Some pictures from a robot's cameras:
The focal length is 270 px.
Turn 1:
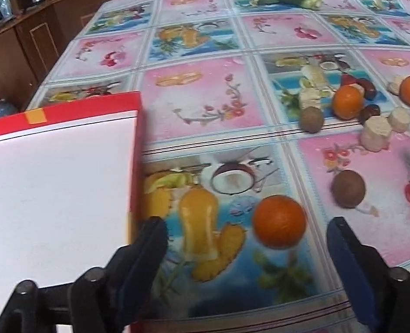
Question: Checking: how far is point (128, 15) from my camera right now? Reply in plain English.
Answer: Point (128, 15) lies at roughly 471 millimeters from the camera.

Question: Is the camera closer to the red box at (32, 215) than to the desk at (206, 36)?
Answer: yes

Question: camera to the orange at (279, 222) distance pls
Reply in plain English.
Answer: The image puts the orange at (279, 222) at a depth of 146 millimeters.

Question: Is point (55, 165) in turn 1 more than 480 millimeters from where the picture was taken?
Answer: no

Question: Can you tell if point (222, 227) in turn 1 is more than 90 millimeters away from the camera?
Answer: yes

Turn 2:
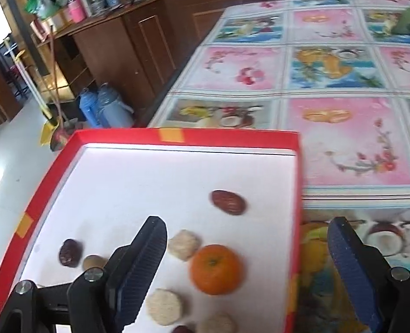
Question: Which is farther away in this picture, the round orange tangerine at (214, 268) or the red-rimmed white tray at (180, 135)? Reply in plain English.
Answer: Comparing the round orange tangerine at (214, 268) with the red-rimmed white tray at (180, 135), the object at greater depth is the red-rimmed white tray.

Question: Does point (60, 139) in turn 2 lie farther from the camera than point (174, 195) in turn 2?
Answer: yes

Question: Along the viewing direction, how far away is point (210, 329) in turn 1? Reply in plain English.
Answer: By my estimate, point (210, 329) in turn 1 is 135 millimeters from the camera.

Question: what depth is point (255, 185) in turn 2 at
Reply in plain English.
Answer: Along the camera's viewing axis, point (255, 185) in turn 2 is 228 millimeters out.

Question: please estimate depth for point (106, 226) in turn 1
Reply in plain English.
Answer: Along the camera's viewing axis, point (106, 226) in turn 1 is 183 millimeters out.

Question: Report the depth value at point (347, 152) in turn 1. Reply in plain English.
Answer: Point (347, 152) in turn 1 appears at a camera distance of 200 millimeters.

